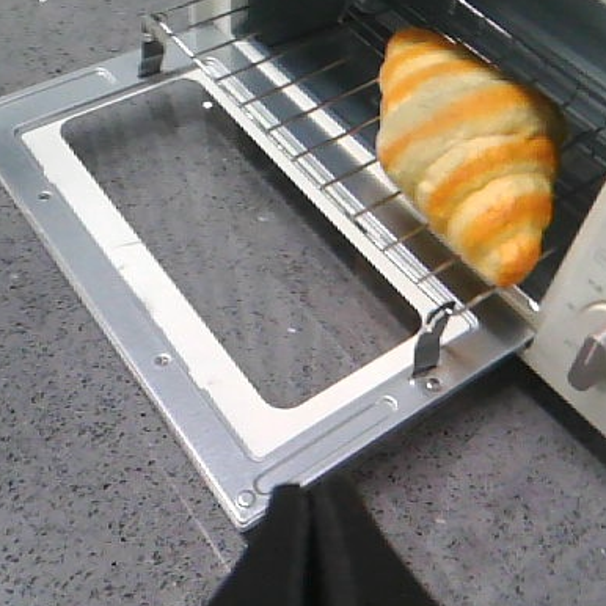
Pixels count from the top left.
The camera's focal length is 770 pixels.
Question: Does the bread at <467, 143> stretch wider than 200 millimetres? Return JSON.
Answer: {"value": false}

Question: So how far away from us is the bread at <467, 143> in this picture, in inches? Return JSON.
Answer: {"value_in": 12.7}

